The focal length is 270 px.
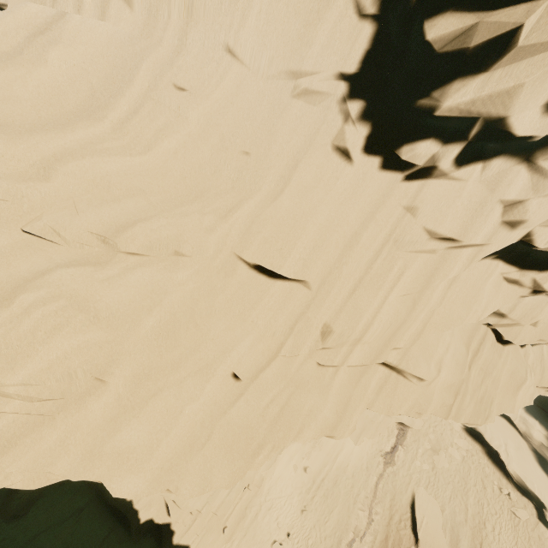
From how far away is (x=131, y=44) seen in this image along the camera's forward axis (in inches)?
238

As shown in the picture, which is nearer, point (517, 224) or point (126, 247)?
point (126, 247)

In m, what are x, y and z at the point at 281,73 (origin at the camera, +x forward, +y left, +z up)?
(6.80, -0.18, 4.98)

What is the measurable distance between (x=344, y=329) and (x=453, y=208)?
426 centimetres

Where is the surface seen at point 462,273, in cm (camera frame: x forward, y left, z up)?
(836, -576, 1)

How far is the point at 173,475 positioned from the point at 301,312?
4608 millimetres

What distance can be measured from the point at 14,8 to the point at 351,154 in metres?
7.63

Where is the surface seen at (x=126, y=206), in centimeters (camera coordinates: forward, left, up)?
(580, 312, 142)

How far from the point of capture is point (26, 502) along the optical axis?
653 inches

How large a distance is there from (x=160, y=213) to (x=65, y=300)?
8.22ft

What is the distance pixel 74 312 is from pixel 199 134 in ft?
15.8

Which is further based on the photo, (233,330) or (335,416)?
(335,416)

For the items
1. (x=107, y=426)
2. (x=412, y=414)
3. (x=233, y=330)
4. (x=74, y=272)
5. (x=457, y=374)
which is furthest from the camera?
(x=457, y=374)

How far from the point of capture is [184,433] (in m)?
6.10

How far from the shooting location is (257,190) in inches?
297

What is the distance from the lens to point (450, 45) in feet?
18.3

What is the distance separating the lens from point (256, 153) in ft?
23.6

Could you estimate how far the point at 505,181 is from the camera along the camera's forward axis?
6.82m

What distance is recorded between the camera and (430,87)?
609 cm

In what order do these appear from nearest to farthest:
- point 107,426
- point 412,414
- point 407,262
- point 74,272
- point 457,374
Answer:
point 74,272 < point 107,426 < point 407,262 < point 412,414 < point 457,374

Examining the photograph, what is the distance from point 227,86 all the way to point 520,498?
3224 centimetres

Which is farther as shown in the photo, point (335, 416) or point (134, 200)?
point (335, 416)

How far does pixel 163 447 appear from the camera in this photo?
5875 mm
